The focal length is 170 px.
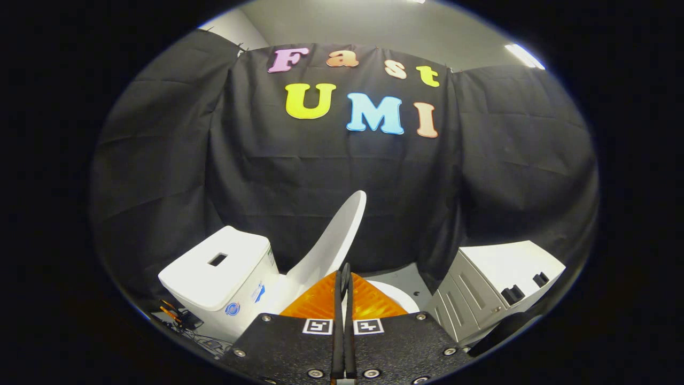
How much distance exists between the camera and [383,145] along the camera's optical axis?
3.270 feet

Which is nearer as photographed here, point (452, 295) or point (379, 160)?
point (452, 295)

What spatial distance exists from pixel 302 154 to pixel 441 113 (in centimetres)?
104.5

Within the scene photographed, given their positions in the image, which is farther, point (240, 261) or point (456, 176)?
point (456, 176)

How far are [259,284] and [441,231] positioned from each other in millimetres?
1190

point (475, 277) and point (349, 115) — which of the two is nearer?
point (475, 277)

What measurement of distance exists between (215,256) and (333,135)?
91.2 centimetres

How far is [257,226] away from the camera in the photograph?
997 millimetres

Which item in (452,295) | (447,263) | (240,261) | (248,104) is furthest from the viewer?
(447,263)

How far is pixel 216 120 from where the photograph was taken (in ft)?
2.650

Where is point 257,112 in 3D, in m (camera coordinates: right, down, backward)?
(-0.576, -0.647, -0.885)

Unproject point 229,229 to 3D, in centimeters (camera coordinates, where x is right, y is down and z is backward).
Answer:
(-38.6, 11.3, -47.6)

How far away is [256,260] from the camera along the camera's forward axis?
1.190 ft

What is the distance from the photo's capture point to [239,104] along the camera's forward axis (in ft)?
2.735

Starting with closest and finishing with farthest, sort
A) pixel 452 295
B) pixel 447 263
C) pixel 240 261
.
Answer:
pixel 240 261 < pixel 452 295 < pixel 447 263

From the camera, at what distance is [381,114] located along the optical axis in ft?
3.187

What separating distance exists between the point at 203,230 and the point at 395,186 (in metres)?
1.209

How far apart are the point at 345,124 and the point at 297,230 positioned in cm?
79.4

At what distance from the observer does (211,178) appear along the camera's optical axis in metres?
0.859

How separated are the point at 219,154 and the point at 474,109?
176.8 cm

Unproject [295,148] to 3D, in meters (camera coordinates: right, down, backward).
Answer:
(-0.300, -0.342, -0.960)

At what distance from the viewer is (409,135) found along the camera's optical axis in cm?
100.9

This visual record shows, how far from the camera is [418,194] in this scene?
1.095 meters
